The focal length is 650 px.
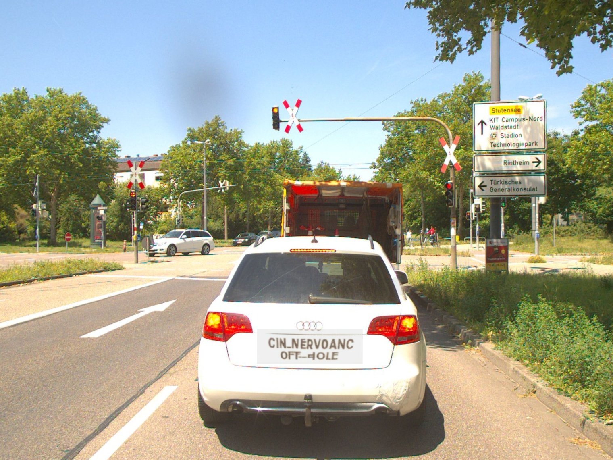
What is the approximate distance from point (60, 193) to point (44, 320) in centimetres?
6967

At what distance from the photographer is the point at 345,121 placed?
25.0 meters

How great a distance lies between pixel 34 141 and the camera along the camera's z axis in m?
65.8

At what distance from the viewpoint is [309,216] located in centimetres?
1511

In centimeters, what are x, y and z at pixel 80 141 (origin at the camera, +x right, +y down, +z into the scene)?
(-2511, -943, 7312)

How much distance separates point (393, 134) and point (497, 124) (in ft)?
173

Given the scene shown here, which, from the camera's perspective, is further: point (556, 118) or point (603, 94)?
point (603, 94)

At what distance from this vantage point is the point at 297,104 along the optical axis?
84.0ft

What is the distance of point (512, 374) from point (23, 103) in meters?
72.2

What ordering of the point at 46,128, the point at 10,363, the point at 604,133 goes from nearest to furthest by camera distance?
the point at 10,363
the point at 604,133
the point at 46,128

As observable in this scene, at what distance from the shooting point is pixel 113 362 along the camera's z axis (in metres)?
7.51

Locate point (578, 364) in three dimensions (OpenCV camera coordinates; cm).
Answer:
(243, 115, 576)

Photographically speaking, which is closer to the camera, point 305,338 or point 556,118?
point 305,338

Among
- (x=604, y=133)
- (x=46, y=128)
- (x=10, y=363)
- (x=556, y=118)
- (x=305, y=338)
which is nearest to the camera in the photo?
(x=305, y=338)

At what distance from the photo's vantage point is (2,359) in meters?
7.64

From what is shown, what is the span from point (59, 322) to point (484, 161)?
12312mm

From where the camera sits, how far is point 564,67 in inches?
429

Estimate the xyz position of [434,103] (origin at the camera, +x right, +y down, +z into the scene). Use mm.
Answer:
(11994, -11296, 60680)

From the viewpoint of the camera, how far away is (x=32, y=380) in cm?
670

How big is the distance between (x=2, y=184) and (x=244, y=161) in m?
26.3

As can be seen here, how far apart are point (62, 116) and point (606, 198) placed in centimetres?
5637

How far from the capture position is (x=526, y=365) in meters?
6.93
